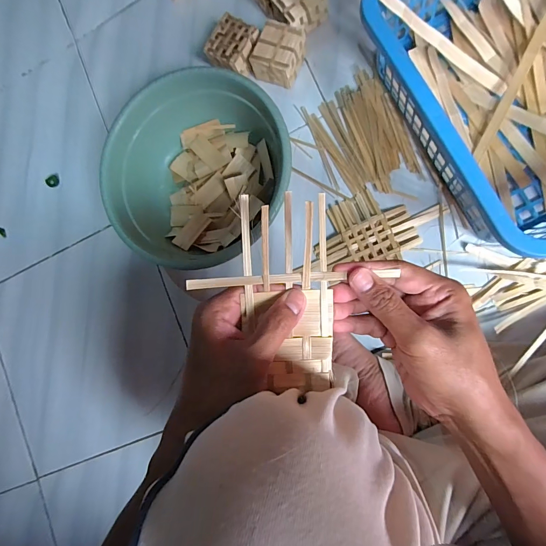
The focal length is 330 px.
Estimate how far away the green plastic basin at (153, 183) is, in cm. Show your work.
Edge pixels: (195, 67), (195, 270)
Actual size ≈ 33.8 cm
Size in the image = 270 − 67 = 203 px
Distance from the camera = focal length × actual size / size in the image = 330 × 33.8 / 203 = 54.9 cm
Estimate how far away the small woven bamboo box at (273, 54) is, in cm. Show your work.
Edge pixels: (289, 25), (267, 82)
Actual size ≈ 10.2 cm
Size in the image = √((289 − 267)² + (82 − 25)²) = 61 px
Distance from the camera = focal length × actual size / size in the image = 330 × 10.2 / 61 = 55.2 cm
